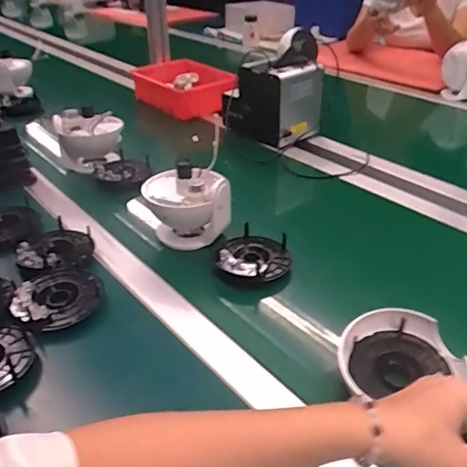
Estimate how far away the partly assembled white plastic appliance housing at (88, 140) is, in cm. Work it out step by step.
Edge pixels: (52, 124), (124, 124)
Physical size ≈ 12.7 cm
Size in pixels = 124 − 52 = 72 px
Focal length ≈ 500 px
Depth = focal length × physical size / size in pixels = 500 × 12.7 / 72 = 88.2 cm
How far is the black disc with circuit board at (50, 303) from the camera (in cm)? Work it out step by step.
Edge pixels: (12, 317), (101, 280)
Physical size ≈ 11.2 cm
Size in pixels = √((101 − 12)² + (317 − 280)²) = 96 px
Depth = focal length × physical size / size in pixels = 500 × 11.2 / 96 = 58.3 cm
